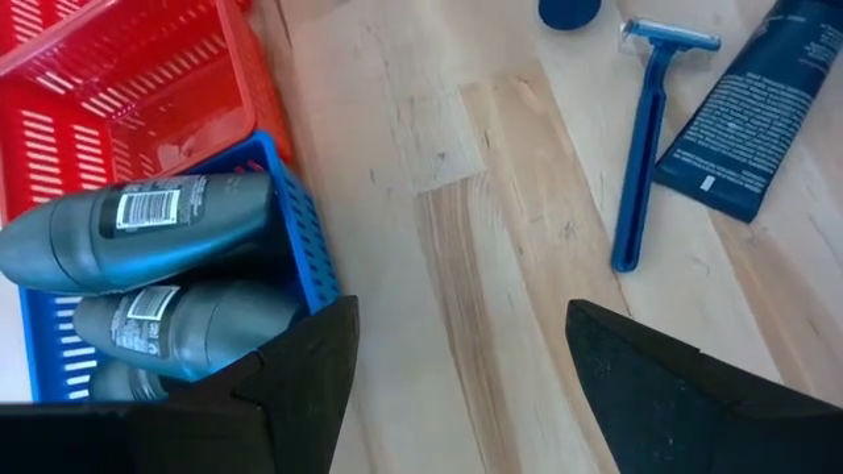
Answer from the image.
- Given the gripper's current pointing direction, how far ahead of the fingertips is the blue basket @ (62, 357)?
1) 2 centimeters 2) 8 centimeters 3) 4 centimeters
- 2
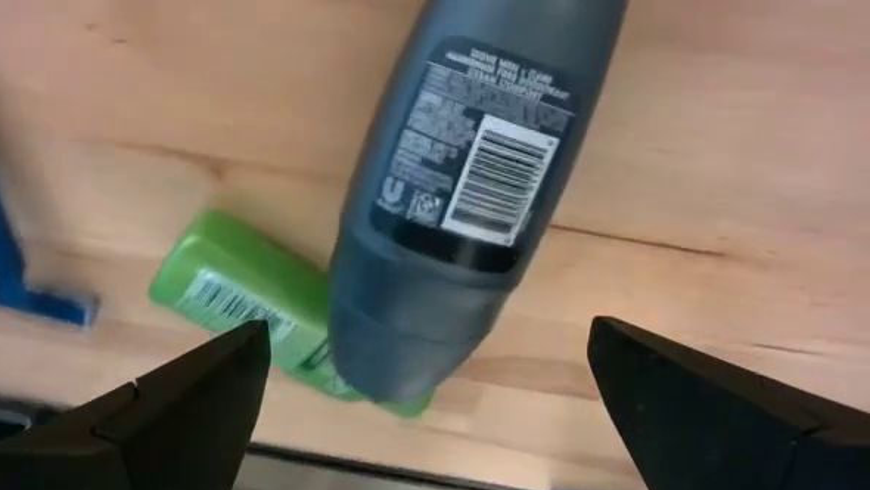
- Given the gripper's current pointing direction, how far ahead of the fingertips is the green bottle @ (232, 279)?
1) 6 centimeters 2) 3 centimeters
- 2
